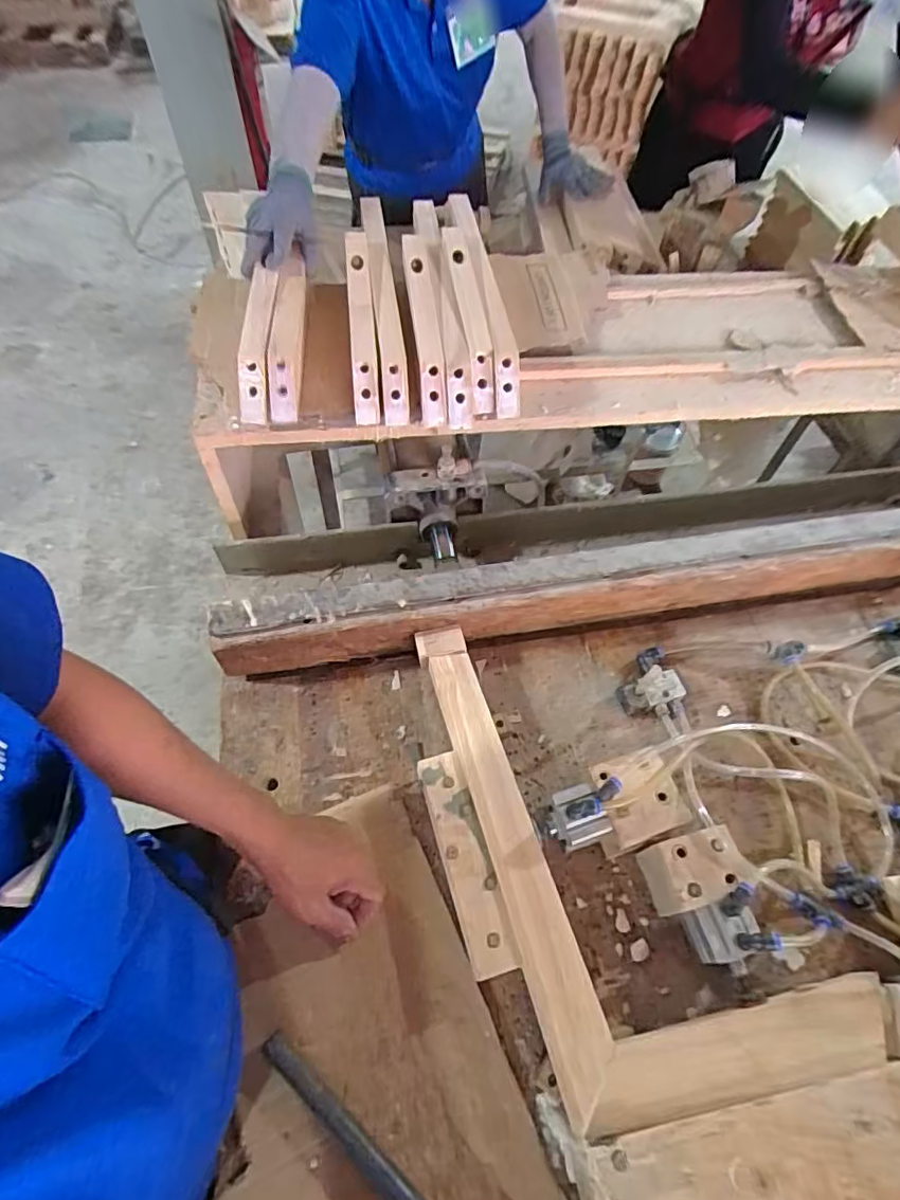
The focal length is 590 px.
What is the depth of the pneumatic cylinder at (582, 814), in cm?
59.7
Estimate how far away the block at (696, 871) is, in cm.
59.3
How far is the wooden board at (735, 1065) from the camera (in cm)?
52.6
